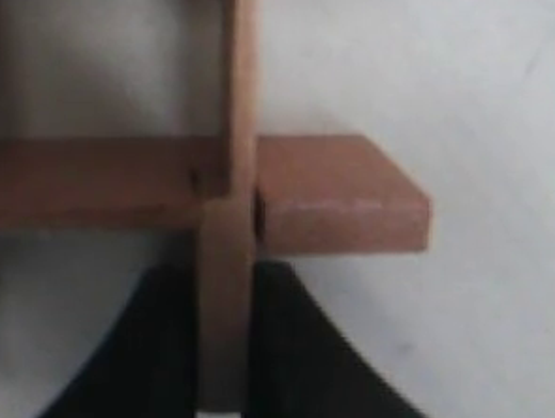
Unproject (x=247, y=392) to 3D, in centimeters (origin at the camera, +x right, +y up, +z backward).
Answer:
(-0.3, -2.0, -10.3)

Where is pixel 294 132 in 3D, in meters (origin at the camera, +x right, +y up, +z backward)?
(0.002, 0.010, -0.124)

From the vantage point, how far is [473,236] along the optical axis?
0.13 meters

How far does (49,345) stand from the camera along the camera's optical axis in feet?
0.41

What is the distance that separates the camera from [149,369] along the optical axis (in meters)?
0.09

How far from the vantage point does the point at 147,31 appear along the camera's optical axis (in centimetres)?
11.3

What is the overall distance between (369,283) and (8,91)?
0.184ft

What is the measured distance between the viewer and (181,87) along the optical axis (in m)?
0.12

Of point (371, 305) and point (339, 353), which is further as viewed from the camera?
point (371, 305)

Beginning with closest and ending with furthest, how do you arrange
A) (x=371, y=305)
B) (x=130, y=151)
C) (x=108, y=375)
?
(x=108, y=375) → (x=130, y=151) → (x=371, y=305)

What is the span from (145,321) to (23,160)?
0.02 metres

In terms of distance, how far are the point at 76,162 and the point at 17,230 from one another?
0.050 ft

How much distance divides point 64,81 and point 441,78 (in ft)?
0.16

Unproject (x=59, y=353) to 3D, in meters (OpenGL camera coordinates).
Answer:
(-0.030, -0.020, -0.127)

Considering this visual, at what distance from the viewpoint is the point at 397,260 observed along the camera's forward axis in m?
0.13

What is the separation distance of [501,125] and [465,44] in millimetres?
12

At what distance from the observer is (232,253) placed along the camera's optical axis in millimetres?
97

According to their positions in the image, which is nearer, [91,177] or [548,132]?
[91,177]

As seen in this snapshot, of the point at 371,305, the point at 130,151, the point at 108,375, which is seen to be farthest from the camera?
the point at 371,305

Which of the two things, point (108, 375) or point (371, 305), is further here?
point (371, 305)

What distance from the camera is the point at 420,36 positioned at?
4.84 inches

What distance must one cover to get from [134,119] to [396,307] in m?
0.05

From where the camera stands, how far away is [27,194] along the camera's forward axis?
9.6 cm
